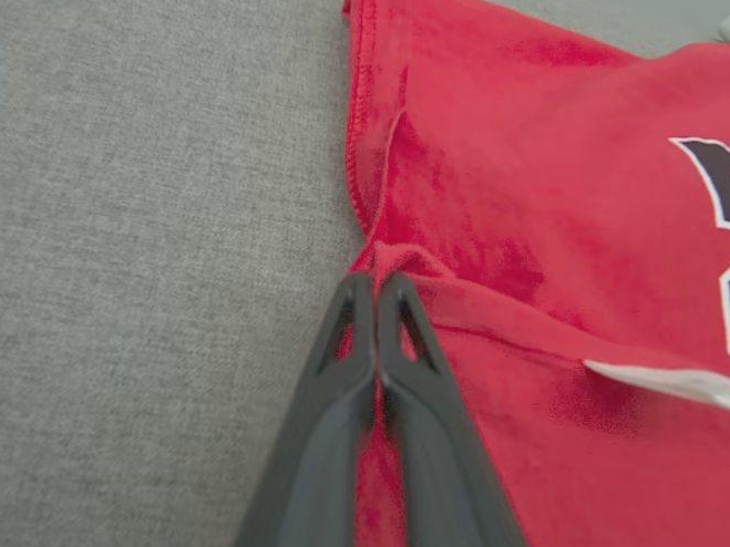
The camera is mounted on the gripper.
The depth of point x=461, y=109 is 0.18 m.
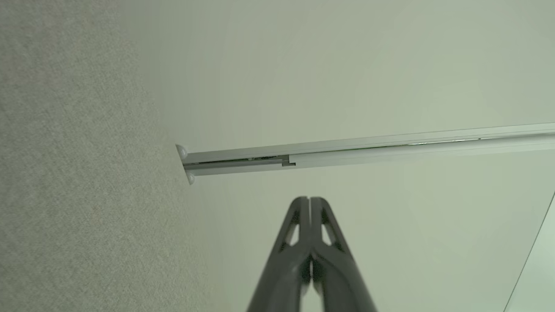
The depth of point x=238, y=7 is 0.62 m.
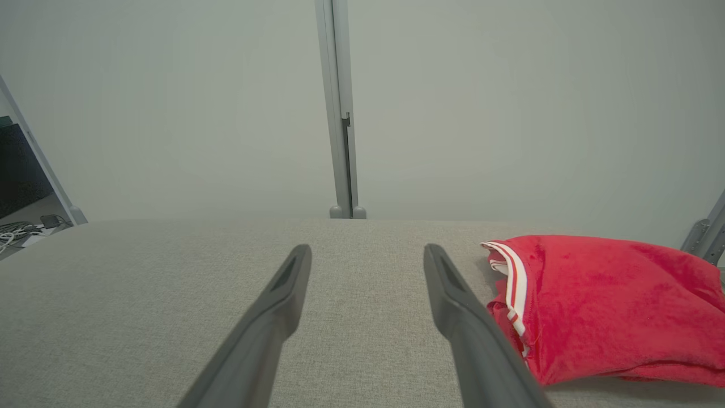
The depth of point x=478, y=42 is 0.60 m.
